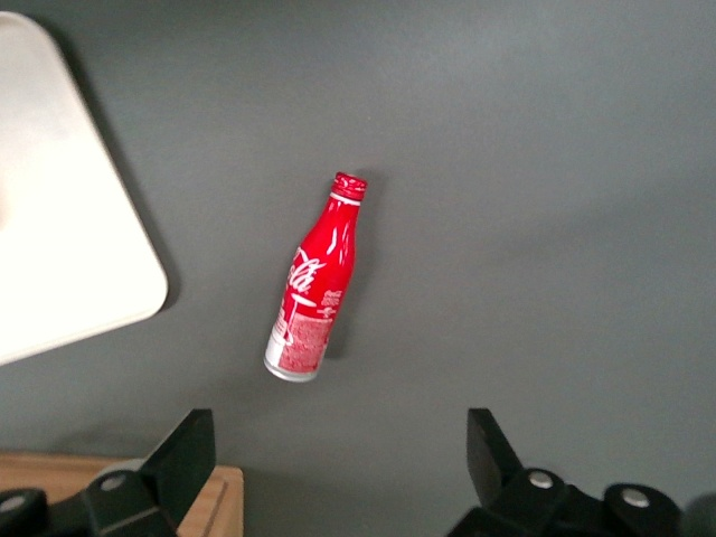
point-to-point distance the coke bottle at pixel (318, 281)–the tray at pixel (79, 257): 0.23 m
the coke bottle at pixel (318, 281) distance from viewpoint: 0.35 m
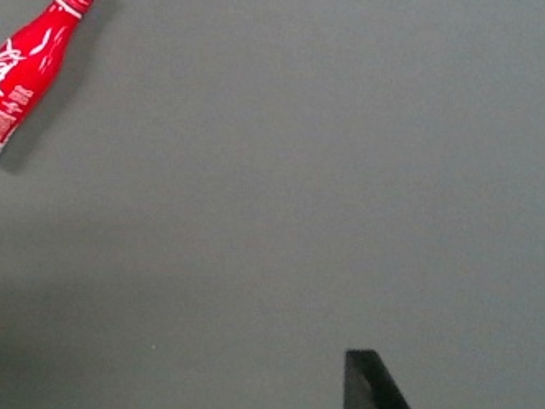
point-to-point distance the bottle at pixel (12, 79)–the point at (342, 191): 0.31 m
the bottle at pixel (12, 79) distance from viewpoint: 0.50 m
